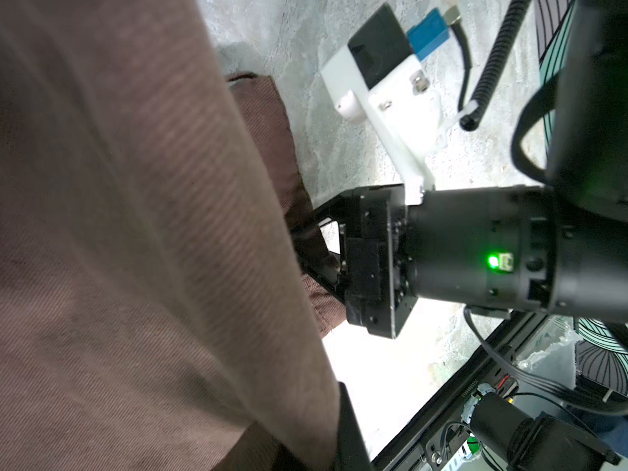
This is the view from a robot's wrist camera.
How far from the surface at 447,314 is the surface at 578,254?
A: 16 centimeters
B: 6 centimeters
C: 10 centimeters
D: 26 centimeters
D
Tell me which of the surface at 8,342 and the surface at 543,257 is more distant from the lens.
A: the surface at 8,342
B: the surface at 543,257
A
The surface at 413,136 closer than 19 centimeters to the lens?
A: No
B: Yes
B
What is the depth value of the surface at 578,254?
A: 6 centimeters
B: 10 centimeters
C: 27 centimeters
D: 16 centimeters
B
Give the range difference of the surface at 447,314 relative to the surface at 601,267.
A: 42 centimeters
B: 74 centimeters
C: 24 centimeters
C
